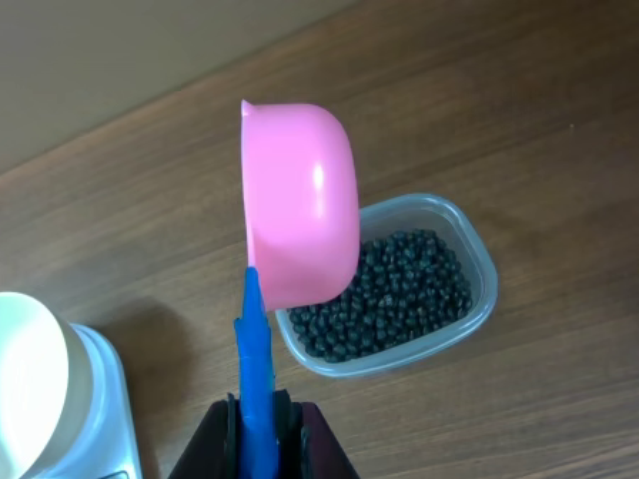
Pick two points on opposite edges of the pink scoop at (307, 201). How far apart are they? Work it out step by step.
Physical span ≈ 3.2 cm
Endpoints: (245, 206), (356, 198)
Span in the image = √((356 − 245)² + (206 − 198)²) = 111 px
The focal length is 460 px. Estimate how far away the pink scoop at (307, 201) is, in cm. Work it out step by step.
Distance = focal length × physical span / span in the image = 460 × 3.2 / 111 = 13.3 cm
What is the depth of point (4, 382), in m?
0.442
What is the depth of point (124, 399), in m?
0.430
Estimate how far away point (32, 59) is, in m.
0.489
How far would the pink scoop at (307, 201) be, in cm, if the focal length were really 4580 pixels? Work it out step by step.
Distance = focal length × physical span / span in the image = 4580 × 3.2 / 111 = 132.0 cm
